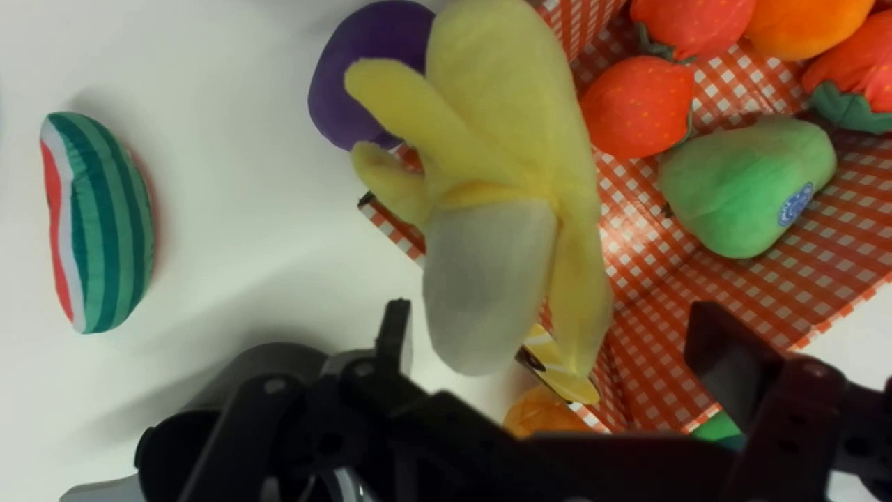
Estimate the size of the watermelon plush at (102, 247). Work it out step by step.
Actual size ≈ 12.5 cm
Edges: (89, 117), (111, 328)
Size in pixels = √((111 − 89)² + (328 − 117)²) = 212 px
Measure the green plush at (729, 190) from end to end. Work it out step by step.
Actual size ≈ 7.4 cm
Edges: (692, 232), (795, 119)
Size in pixels = √((795 − 692)² + (232 − 119)²) = 153 px
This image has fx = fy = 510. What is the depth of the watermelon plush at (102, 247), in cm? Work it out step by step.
Depth = focal length × actual size ÷ size in pixels = 510 × 12.5 ÷ 212 = 30.1 cm
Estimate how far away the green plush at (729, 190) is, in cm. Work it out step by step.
Depth = focal length × actual size ÷ size in pixels = 510 × 7.4 ÷ 153 = 24.7 cm
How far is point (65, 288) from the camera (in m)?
0.295
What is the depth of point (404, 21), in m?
0.242
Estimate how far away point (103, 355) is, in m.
0.354
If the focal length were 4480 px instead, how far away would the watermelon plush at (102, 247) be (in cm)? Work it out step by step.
Depth = focal length × actual size ÷ size in pixels = 4480 × 12.5 ÷ 212 = 264.2 cm
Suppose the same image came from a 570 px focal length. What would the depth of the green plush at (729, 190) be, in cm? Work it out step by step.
Depth = focal length × actual size ÷ size in pixels = 570 × 7.4 ÷ 153 = 27.6 cm
